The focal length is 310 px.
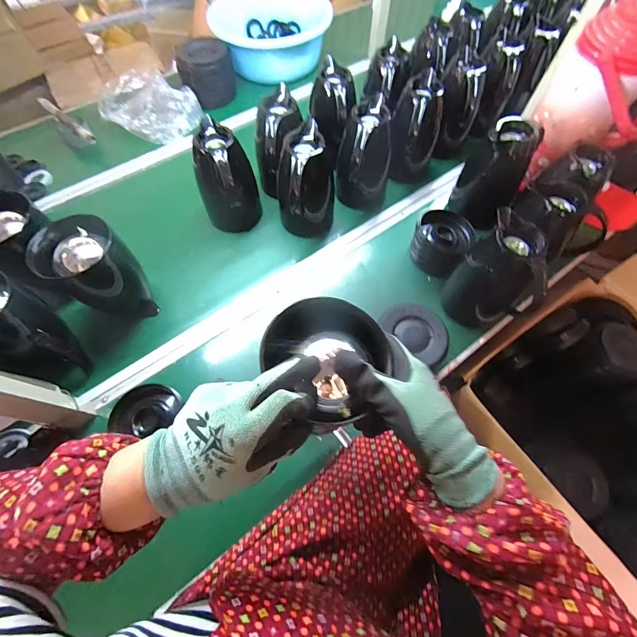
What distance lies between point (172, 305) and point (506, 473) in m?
0.634

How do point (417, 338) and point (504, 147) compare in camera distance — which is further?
point (504, 147)

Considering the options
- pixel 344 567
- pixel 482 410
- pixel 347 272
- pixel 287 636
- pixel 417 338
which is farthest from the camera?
pixel 347 272

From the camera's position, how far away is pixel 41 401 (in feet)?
1.594

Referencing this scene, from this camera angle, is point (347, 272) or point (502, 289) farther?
point (347, 272)

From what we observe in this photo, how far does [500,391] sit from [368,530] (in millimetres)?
565

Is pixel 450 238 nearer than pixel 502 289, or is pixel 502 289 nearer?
pixel 502 289

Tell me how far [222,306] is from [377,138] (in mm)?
494

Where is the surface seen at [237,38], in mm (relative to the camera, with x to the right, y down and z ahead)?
(-272, -940, 1053)

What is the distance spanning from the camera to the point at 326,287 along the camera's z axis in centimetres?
69.9

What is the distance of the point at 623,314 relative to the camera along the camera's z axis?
28.29 inches

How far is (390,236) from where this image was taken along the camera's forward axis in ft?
2.403

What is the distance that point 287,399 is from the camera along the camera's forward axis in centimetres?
24.7

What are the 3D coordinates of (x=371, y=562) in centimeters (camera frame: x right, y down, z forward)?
(6.5, 29.7, 38.2)

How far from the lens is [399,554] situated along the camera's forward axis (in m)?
0.397

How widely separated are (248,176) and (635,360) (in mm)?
918

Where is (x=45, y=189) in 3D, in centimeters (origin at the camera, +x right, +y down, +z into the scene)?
(-70.8, -33.4, 81.3)

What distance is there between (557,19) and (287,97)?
855 millimetres

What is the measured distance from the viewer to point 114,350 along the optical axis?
626 mm

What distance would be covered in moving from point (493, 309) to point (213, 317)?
0.565 m

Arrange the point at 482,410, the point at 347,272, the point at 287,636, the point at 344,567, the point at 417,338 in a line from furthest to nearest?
the point at 347,272
the point at 482,410
the point at 417,338
the point at 344,567
the point at 287,636

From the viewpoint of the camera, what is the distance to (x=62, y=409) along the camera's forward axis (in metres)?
0.520

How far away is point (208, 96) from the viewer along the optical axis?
3.075 feet
